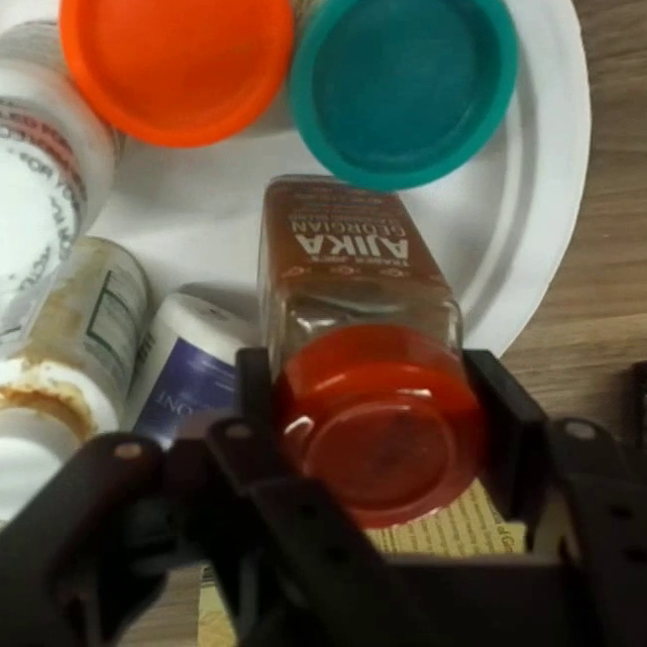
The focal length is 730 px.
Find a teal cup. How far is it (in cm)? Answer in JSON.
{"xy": [403, 73], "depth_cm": 16.2}
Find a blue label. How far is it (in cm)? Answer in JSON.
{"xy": [192, 370], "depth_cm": 21.4}
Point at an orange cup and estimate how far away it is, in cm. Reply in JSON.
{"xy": [175, 34], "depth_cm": 15.8}
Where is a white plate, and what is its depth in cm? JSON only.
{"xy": [563, 102], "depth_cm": 19.9}
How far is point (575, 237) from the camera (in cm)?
24.0
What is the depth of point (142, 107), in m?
0.17
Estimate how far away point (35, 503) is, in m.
0.10
